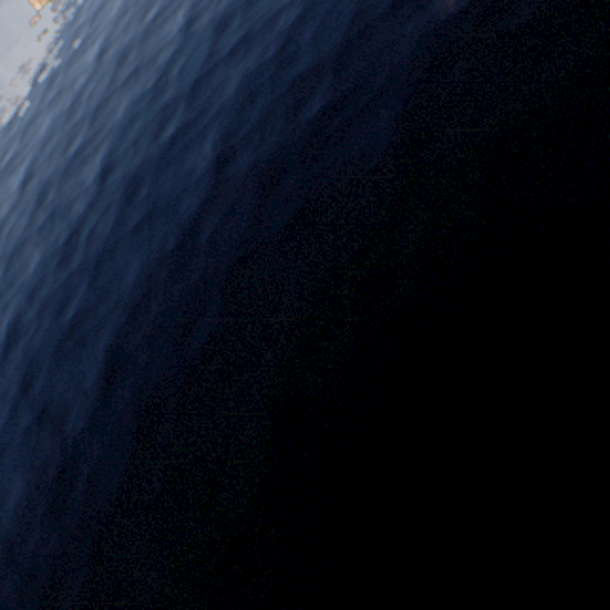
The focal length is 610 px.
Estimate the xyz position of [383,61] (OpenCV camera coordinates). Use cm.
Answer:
(613, -1715, 4731)

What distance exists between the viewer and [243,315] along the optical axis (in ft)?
139

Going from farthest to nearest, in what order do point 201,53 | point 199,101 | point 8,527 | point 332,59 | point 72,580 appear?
point 201,53
point 199,101
point 332,59
point 8,527
point 72,580

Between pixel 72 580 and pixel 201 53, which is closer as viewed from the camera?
pixel 72 580

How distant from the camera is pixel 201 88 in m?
65.2

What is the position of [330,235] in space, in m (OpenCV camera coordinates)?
(1.93, -4.12, 40.79)

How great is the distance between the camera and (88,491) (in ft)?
142

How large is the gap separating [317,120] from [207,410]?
77.5 ft

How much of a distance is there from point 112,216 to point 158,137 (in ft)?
30.6

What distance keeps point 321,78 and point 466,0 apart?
1252 centimetres

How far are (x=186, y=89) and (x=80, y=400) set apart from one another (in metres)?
33.9

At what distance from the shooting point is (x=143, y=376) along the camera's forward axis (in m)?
46.2

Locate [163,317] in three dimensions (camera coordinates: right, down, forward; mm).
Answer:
(-10393, 1438, 48537)

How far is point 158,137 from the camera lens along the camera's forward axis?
6588 centimetres

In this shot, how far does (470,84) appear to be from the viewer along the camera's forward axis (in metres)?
39.7

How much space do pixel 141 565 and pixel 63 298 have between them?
105 ft

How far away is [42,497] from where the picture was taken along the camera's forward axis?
46.4 metres

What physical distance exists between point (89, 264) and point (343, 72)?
29.2 meters

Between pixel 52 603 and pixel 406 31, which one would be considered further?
pixel 406 31

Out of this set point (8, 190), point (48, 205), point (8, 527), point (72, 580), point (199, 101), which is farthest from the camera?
point (8, 190)

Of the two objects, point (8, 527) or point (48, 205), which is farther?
point (48, 205)

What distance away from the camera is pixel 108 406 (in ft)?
154

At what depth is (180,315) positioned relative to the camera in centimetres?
4717
